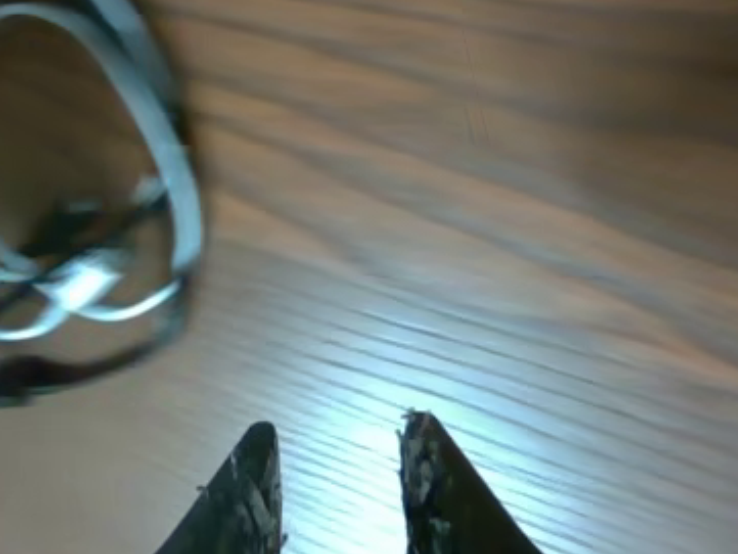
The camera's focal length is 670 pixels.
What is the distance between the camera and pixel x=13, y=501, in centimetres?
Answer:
25 centimetres
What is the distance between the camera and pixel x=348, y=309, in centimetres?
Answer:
19 centimetres
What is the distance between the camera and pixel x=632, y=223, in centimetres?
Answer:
16 centimetres
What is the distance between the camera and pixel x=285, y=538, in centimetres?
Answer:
21 centimetres
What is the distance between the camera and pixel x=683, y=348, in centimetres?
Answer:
16 centimetres
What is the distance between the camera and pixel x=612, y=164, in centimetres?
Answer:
16 centimetres
